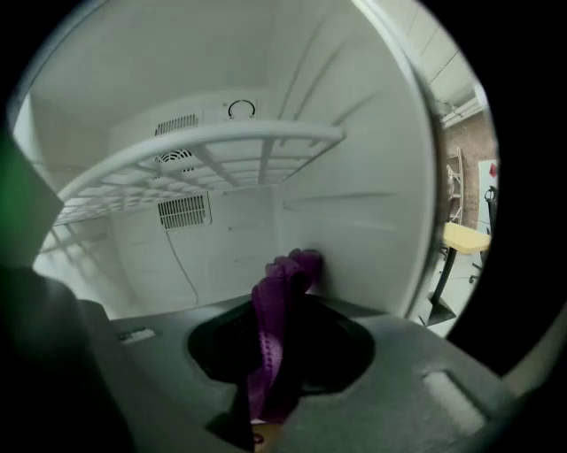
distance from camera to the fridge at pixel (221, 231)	21 cm.
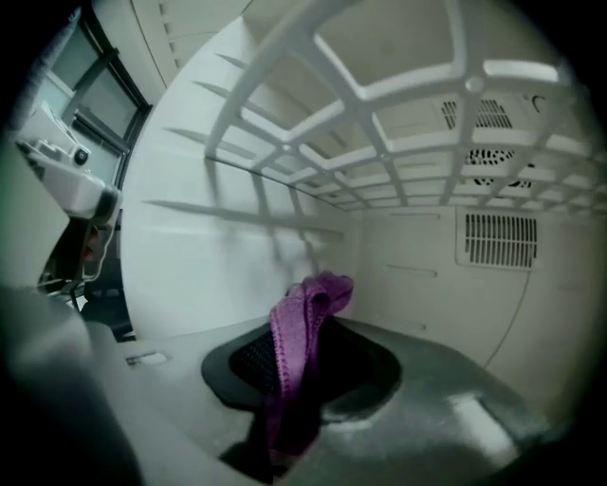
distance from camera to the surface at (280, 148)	6 cm.
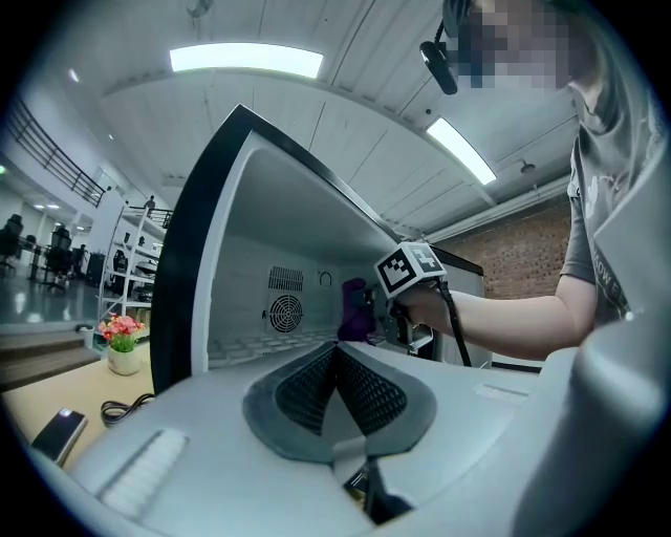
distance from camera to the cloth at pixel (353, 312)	34 cm.
